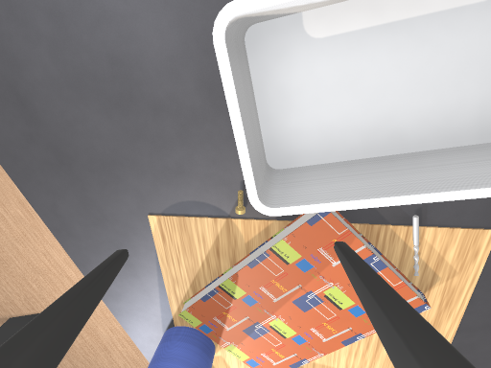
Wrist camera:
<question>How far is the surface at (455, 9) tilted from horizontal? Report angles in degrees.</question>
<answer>0°.</answer>
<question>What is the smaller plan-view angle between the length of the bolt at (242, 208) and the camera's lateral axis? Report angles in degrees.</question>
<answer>89°.</answer>
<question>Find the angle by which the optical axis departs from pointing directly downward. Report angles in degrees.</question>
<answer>28°.</answer>
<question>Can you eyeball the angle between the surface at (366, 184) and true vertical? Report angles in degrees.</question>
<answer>0°.</answer>
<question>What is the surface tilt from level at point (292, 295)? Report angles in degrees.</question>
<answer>0°.</answer>
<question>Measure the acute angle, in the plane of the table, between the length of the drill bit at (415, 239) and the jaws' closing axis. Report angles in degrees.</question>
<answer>78°.</answer>
